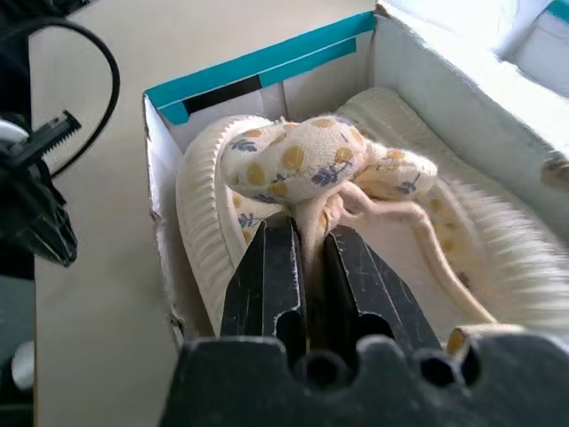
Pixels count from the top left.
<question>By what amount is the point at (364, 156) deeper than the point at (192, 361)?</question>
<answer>26 millimetres behind.</answer>
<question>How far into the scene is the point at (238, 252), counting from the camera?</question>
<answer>Roughly 139 millimetres.</answer>
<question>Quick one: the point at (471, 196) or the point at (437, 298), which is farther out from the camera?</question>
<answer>Looks like the point at (471, 196).</answer>
